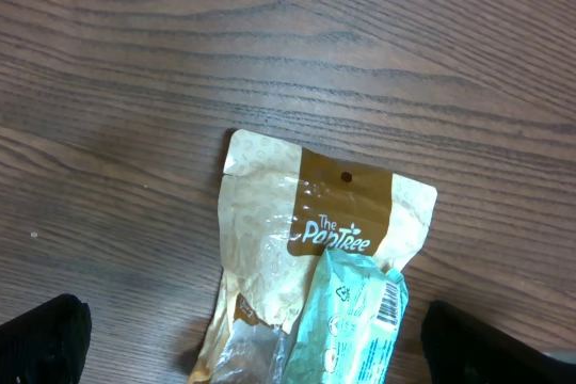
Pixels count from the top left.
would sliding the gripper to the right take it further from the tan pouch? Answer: Nope.
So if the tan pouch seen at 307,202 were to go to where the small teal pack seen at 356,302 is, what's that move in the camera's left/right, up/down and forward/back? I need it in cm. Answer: 2.9 cm to the right / 5.8 cm down / 0.1 cm back.
